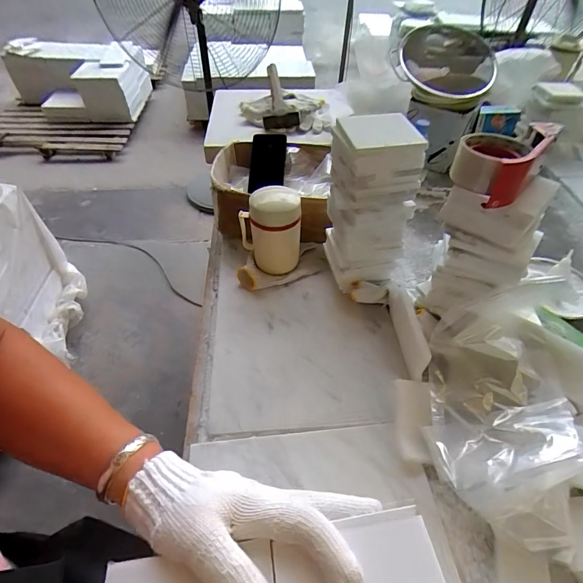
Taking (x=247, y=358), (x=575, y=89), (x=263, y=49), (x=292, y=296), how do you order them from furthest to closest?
(x=263, y=49), (x=575, y=89), (x=292, y=296), (x=247, y=358)

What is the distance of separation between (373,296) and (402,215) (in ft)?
0.495

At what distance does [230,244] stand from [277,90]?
0.512 metres

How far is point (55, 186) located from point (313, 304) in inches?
83.66

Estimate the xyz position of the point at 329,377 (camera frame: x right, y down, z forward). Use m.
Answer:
(0.059, 0.134, 0.598)

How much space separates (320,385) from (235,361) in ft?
0.463

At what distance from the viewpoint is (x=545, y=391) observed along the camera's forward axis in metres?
0.531

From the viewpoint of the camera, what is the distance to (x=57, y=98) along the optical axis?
2312mm

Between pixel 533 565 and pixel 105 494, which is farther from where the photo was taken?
pixel 533 565

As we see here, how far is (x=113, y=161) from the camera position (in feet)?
7.537

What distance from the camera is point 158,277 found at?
6.139 feet

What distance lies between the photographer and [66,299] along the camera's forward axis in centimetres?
157.1

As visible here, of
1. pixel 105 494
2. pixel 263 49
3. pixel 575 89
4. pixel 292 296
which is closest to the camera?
pixel 105 494

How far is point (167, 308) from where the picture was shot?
1.761m

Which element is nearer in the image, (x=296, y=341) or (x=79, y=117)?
(x=296, y=341)

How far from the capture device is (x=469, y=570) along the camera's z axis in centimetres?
43.2

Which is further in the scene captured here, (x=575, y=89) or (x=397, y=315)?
(x=575, y=89)

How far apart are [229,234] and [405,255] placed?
1.224ft

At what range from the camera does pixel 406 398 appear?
548mm

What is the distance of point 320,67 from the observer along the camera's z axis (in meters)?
2.213

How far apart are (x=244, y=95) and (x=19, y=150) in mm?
1796

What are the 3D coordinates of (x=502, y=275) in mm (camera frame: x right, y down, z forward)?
(285, -21, 520)

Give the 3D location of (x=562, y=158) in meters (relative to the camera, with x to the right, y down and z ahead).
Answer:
(0.729, -0.359, 1.035)
